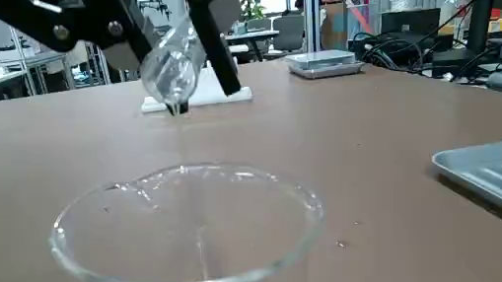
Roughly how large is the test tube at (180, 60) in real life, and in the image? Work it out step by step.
Actual size ~ 3.9 cm
Opposite edges: (151, 96), (199, 39)
Size in pixels = sqrt((199 - 151)**2 + (96 - 39)**2) = 75 px
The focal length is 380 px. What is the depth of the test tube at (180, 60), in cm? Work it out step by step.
Distance = focal length * actual size / size in pixels = 380 * 3.9 / 75 = 19.8 cm
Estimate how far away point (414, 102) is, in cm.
59.6
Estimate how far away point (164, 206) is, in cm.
18.0
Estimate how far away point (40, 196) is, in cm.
41.2
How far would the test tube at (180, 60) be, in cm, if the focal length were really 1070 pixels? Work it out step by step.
Distance = focal length * actual size / size in pixels = 1070 * 3.9 / 75 = 55.6 cm
